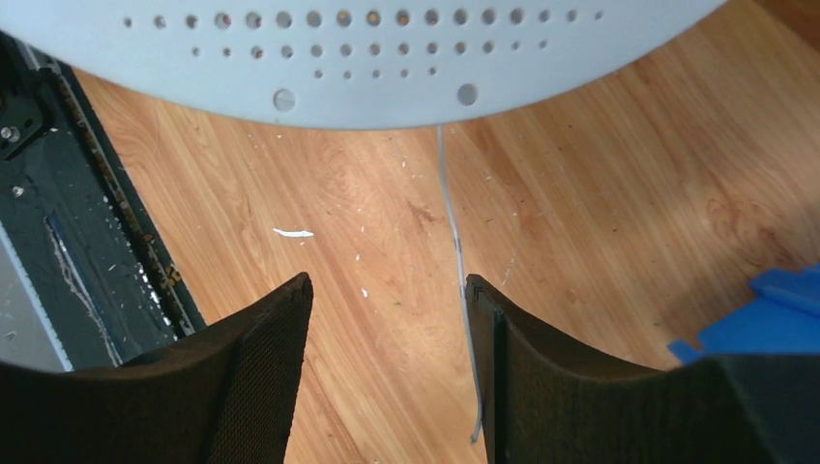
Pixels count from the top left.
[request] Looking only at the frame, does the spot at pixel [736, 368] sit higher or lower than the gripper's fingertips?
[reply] lower
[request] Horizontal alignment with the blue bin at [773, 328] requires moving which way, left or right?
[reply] right
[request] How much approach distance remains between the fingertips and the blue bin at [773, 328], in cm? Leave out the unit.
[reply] 1.3
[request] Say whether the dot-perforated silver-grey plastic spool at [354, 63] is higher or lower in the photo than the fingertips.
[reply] higher
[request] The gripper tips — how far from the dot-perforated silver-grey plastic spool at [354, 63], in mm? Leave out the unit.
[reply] 95
